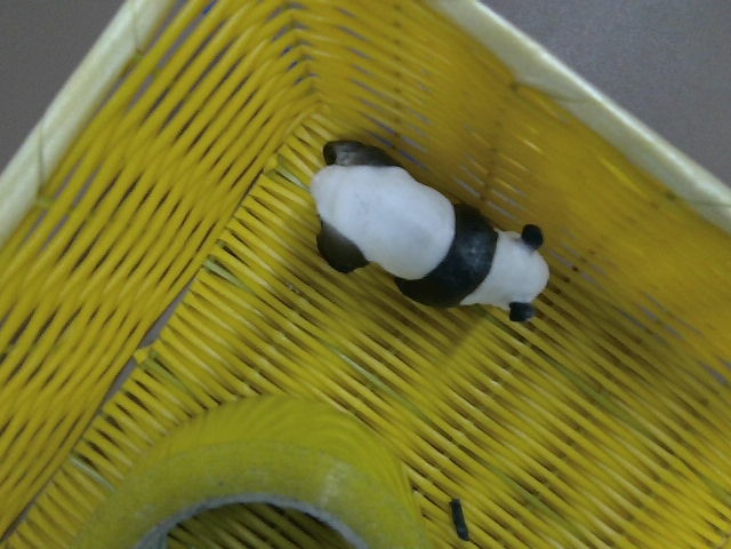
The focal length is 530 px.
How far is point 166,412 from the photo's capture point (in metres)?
0.193

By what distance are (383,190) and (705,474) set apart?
161 millimetres

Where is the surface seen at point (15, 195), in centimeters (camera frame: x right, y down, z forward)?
(-8.8, -1.9, 13.2)

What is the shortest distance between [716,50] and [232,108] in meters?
0.188

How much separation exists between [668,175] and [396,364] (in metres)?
0.107

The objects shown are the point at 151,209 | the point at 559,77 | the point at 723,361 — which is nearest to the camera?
the point at 559,77

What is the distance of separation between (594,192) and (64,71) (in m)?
0.192

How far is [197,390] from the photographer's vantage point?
0.632 feet

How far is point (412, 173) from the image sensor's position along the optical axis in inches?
7.68

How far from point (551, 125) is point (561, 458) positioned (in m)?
0.124

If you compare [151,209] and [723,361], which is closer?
[151,209]

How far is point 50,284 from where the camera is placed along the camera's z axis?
15.0 cm

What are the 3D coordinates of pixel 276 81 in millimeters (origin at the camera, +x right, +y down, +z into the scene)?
(-29, -63, 175)

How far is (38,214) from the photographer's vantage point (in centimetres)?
13.7

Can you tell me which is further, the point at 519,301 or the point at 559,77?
the point at 519,301

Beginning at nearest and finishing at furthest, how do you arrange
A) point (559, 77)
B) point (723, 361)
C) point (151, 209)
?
point (559, 77) < point (151, 209) < point (723, 361)

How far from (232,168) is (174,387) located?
8.2 cm

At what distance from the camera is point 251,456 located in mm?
152

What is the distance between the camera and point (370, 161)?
0.161 m

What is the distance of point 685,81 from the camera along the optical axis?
205mm

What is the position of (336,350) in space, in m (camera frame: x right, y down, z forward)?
(-0.011, 0.029, 0.195)

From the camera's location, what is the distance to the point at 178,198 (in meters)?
0.171

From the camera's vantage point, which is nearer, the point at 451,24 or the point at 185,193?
the point at 451,24
